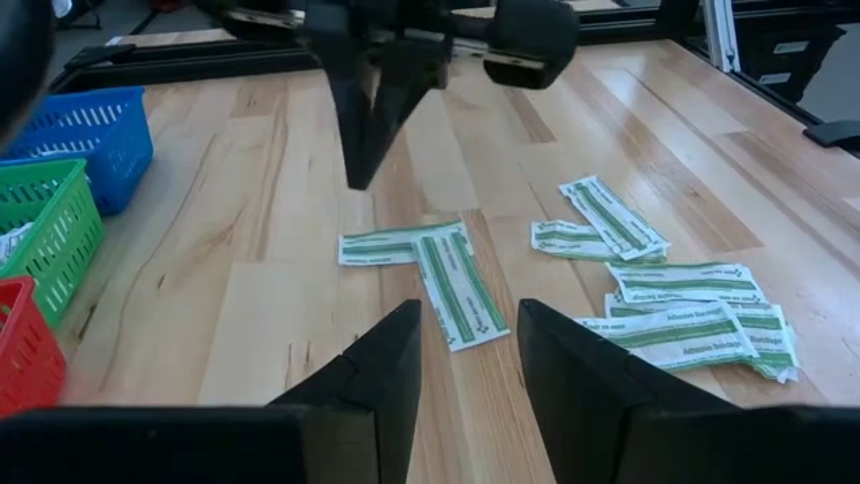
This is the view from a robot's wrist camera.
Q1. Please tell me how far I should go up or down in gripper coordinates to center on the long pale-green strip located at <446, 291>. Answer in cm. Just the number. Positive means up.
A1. -6.1

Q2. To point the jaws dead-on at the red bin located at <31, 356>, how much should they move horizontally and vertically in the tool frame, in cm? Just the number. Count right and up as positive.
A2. [-19.8, -6.2]

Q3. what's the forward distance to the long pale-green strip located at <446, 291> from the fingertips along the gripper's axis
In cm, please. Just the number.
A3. 14.4

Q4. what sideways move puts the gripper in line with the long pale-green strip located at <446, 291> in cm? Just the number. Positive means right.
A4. -0.2

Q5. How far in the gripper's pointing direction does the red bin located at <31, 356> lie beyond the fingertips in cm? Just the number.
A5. 7.4

